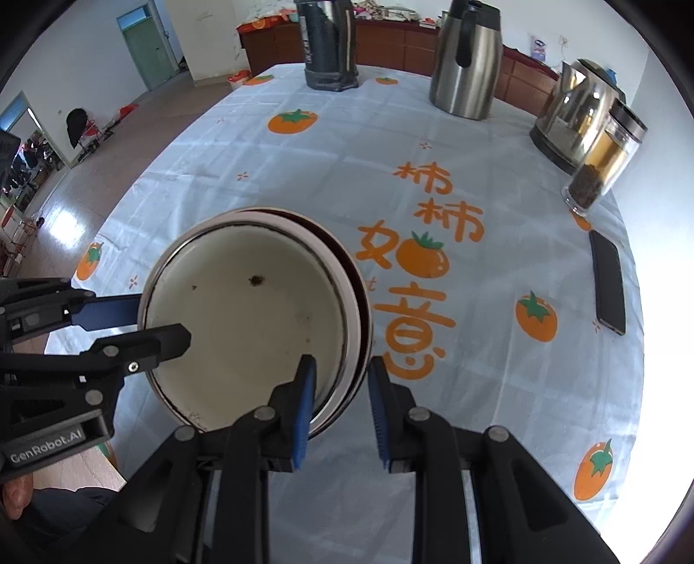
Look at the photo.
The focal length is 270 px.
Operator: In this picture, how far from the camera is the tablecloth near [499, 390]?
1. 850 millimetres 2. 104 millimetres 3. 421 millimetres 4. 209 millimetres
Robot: 4
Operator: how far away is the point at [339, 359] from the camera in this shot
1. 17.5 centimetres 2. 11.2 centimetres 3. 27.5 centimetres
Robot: 2
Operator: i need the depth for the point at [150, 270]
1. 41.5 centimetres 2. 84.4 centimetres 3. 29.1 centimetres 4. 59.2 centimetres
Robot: 3
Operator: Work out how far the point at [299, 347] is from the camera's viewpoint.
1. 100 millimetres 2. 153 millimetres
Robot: 2
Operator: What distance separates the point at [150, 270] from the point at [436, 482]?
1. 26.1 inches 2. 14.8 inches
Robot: 2
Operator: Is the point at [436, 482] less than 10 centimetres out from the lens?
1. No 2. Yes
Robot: 2
